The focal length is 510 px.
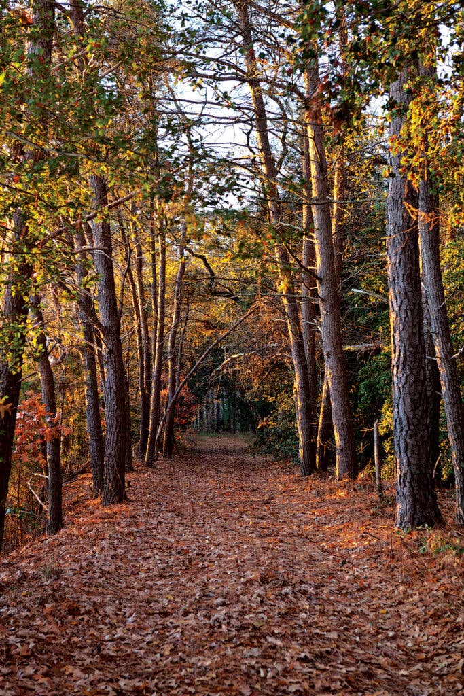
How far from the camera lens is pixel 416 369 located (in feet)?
25.7

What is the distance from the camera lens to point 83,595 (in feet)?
20.5

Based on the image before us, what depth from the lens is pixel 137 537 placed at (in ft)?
30.0

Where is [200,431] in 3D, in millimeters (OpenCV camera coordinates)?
(-3240, 8446, 52125)

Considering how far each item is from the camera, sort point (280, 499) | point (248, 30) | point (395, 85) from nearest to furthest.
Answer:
point (395, 85) → point (248, 30) → point (280, 499)

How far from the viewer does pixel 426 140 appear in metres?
5.56

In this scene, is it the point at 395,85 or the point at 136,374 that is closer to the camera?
the point at 395,85

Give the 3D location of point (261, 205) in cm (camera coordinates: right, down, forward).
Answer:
(40, -192, 694)

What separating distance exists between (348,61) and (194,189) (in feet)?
5.36

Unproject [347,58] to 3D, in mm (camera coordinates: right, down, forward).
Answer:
(941, -2355, 4184)

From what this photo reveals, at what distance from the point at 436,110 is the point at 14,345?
17.0ft

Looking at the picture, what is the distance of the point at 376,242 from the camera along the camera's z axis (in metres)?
16.2

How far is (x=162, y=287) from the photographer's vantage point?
59.4ft

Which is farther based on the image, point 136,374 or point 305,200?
point 136,374

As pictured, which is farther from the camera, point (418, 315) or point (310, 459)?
point (310, 459)

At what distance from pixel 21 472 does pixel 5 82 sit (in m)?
12.1

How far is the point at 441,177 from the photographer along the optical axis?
221 inches

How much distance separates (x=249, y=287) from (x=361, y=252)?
3.77 m

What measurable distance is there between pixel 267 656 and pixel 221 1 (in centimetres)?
1121

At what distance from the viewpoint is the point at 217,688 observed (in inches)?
172

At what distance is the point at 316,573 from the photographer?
23.8ft

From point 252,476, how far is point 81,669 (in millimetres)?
14314

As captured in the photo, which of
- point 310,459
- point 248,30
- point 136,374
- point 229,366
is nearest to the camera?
point 248,30
